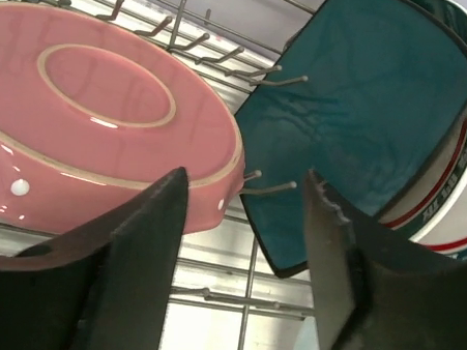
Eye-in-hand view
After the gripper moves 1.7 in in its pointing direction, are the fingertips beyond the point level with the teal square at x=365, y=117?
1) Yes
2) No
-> 2
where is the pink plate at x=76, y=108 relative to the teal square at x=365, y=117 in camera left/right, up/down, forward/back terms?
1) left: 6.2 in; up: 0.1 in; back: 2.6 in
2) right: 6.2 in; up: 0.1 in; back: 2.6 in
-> 1
